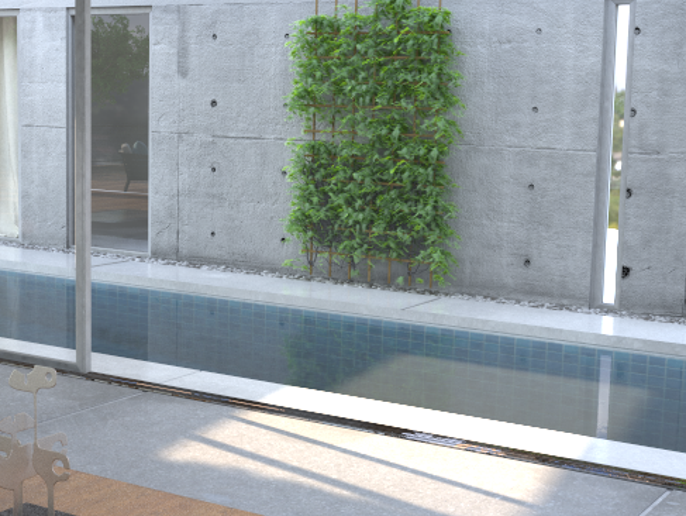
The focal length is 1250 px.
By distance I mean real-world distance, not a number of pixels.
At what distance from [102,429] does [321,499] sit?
4.90 feet

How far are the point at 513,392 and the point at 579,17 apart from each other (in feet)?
12.2

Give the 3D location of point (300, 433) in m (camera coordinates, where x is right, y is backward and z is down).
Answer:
(-0.21, -6.28, 0.88)

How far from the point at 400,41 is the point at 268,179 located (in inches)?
75.2

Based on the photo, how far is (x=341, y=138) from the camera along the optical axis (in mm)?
11137

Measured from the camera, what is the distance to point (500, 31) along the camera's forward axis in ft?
33.7

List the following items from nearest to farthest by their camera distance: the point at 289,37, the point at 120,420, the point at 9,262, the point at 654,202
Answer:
the point at 120,420 < the point at 9,262 < the point at 654,202 < the point at 289,37

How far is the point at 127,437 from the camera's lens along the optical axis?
6112 millimetres

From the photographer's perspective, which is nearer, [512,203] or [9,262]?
[9,262]

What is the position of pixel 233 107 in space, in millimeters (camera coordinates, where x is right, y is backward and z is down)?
(-1034, -11698, -1410)

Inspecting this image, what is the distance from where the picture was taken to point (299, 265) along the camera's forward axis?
1150 cm

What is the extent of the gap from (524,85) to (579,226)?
48.4 inches

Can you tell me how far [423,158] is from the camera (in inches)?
415

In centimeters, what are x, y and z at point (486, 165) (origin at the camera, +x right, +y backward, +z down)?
(119, -1045, -77)

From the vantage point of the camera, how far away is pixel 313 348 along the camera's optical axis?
28.3 feet

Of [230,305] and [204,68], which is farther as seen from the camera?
[204,68]

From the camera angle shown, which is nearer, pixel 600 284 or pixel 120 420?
pixel 120 420

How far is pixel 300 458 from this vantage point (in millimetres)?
5848

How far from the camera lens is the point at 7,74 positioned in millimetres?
7501

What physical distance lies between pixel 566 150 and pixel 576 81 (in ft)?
1.81

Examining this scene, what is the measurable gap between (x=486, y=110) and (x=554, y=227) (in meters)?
1.12

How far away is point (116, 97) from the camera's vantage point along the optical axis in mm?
12503

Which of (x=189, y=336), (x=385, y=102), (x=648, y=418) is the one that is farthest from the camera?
(x=385, y=102)
